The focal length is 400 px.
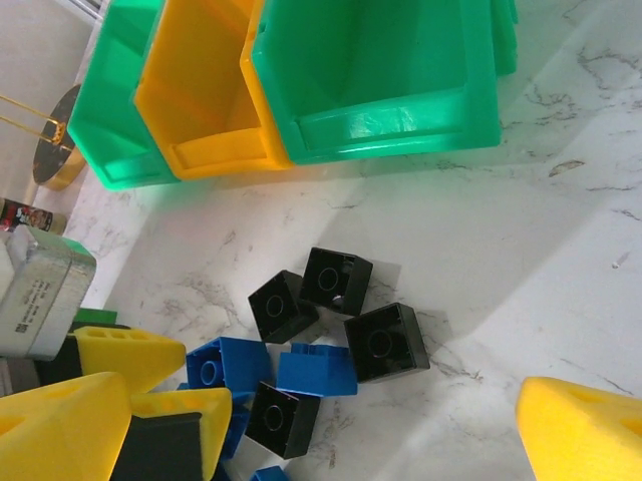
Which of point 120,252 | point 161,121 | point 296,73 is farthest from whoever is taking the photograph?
point 120,252

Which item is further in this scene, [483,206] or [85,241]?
[85,241]

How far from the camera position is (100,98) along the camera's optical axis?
0.37 meters

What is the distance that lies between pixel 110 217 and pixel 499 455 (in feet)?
1.39

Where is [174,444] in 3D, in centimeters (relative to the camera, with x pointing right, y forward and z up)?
(-5.9, 15.8, -8.1)

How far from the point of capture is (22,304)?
0.467 ft

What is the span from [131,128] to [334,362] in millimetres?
331

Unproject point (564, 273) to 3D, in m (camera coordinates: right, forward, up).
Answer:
(0.107, 0.173, -0.013)

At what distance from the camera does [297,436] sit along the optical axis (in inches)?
8.16

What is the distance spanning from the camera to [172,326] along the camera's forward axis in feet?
1.05

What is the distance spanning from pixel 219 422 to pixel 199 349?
6.1cm

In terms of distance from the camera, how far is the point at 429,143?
0.19m

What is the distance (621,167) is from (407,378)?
0.14 meters

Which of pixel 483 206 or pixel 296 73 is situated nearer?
pixel 483 206

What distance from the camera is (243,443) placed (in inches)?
9.75

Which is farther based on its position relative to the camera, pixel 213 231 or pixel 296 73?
pixel 213 231

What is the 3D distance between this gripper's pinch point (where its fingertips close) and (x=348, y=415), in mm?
133

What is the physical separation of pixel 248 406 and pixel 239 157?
6.42 inches

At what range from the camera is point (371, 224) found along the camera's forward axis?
0.778 ft

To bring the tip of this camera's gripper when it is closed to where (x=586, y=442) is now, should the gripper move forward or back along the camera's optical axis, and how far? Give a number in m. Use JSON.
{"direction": "back", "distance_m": 0.023}

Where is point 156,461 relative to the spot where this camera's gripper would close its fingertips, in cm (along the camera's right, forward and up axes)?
(-6.5, 6.1, -5.0)

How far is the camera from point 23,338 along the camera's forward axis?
14.7cm

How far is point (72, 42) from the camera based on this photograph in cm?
68.3

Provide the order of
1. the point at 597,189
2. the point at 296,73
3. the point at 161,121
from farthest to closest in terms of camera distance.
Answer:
the point at 161,121 → the point at 296,73 → the point at 597,189

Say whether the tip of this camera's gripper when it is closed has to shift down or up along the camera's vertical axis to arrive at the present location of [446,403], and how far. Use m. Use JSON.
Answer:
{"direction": "down", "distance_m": 0.040}

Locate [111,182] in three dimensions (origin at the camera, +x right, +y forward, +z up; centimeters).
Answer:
(-20.0, 37.6, 5.8)

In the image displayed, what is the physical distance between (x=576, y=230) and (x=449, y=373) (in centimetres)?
8.7
